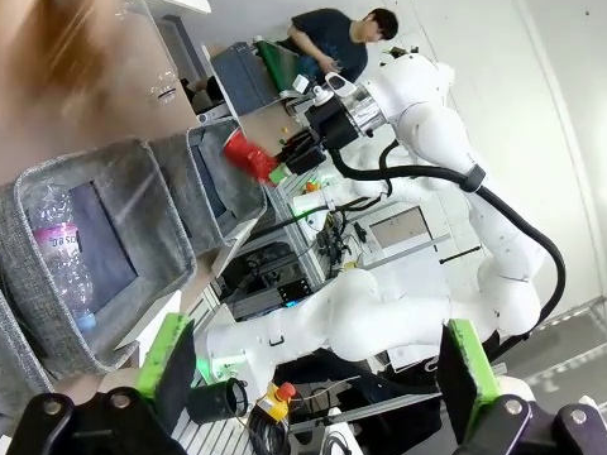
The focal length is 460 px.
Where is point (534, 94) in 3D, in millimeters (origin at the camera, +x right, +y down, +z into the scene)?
(1673, -947, 2933)

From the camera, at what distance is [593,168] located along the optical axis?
2.828 m

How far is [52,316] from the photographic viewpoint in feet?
1.297

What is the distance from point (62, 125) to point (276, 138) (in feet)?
5.518

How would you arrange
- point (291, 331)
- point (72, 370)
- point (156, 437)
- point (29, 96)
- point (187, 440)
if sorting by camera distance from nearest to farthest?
point (156, 437) → point (72, 370) → point (29, 96) → point (187, 440) → point (291, 331)

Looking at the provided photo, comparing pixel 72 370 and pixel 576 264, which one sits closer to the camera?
pixel 72 370

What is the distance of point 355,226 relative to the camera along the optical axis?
9.203 feet

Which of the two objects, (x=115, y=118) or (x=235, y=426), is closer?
(x=115, y=118)

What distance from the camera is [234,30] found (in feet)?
10.041

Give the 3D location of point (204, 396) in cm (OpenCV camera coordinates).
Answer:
(-20.1, 34.7, 88.3)

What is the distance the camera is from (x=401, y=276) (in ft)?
6.507

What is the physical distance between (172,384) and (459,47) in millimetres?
3288

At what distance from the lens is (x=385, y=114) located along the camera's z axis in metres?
0.766

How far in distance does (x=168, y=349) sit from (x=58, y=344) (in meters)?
0.358

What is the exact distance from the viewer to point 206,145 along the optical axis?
0.997 m

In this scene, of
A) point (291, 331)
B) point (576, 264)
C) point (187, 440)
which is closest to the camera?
point (187, 440)

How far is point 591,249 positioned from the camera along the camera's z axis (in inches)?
124.80

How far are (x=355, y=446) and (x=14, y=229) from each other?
4.054 feet

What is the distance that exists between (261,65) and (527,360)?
2.864 meters

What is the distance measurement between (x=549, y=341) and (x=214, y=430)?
321.4 cm

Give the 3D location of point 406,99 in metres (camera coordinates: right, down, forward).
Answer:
(0.177, -0.218, 0.749)

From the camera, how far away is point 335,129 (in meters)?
0.758

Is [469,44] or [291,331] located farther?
[469,44]
